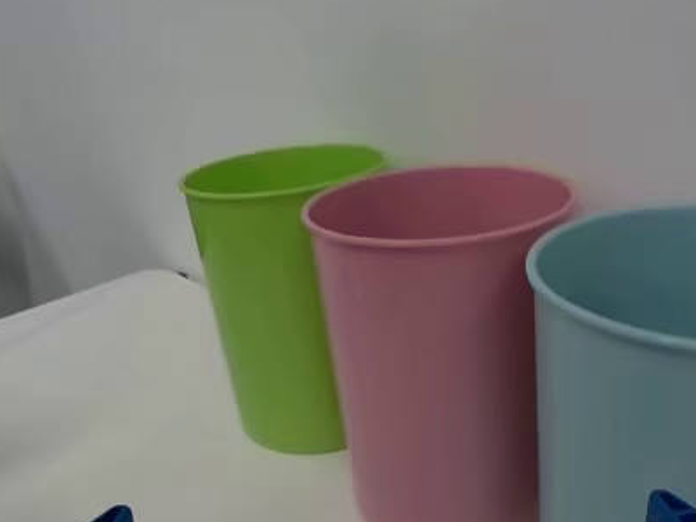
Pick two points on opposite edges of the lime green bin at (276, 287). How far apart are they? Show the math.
Actual size ≈ 25.4 cm
Edges: (244, 433), (286, 148)
Apparent size = √((286 - 244)² + (433 - 148)²) = 288 px
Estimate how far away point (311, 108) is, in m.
0.634
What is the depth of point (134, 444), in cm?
60.5
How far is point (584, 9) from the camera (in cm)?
40.9
